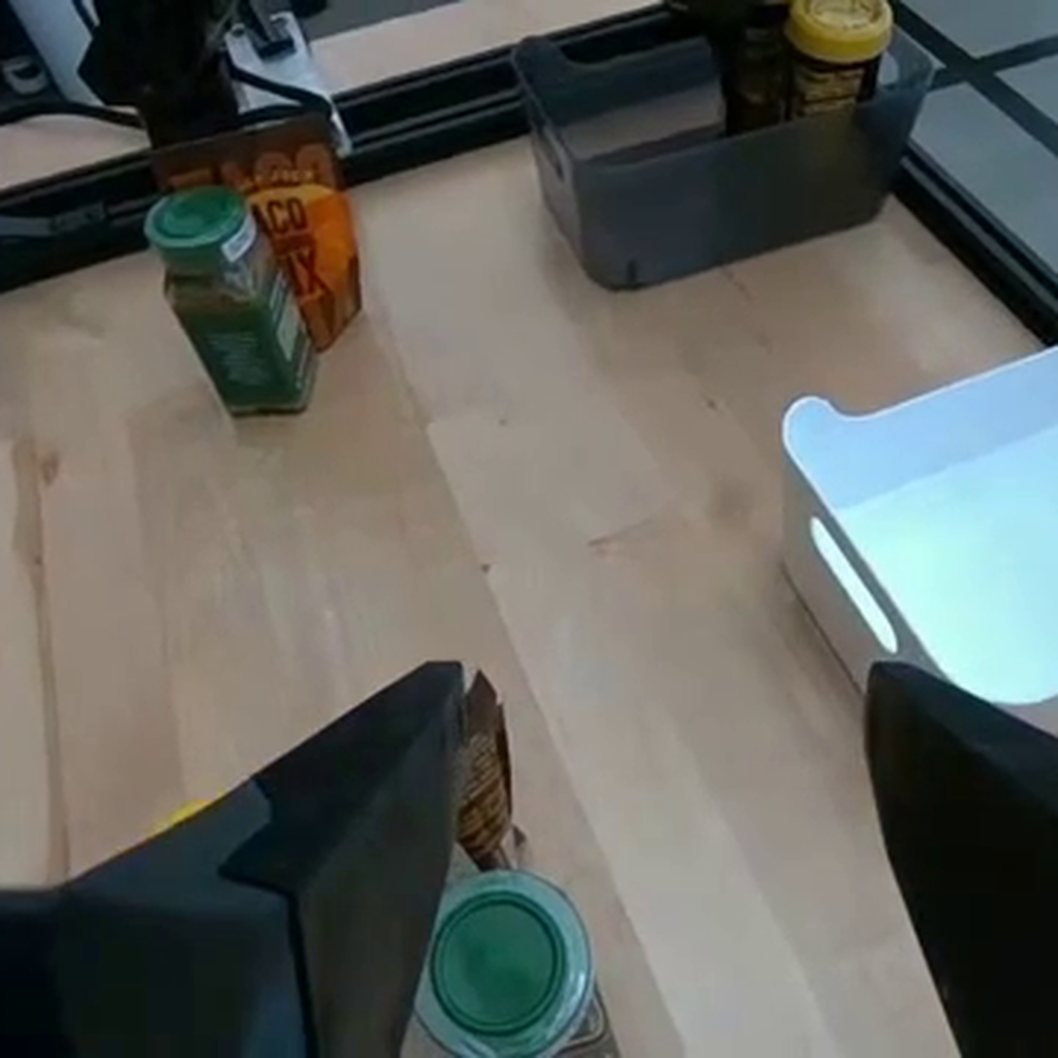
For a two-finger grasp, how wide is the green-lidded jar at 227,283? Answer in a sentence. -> A gripper closing on the green-lidded jar at 227,283 needs an opening of about 0.050 m.
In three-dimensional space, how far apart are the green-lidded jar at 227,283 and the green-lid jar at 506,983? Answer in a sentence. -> As the crow flies, the green-lidded jar at 227,283 to the green-lid jar at 506,983 is 0.318 m.
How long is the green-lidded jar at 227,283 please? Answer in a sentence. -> Taking its longest dimension, the green-lidded jar at 227,283 measures about 0.110 m.
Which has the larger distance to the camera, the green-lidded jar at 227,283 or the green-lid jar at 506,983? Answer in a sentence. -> Depth comparison of the green-lidded jar at 227,283 and the green-lid jar at 506,983: the farther is the green-lidded jar.
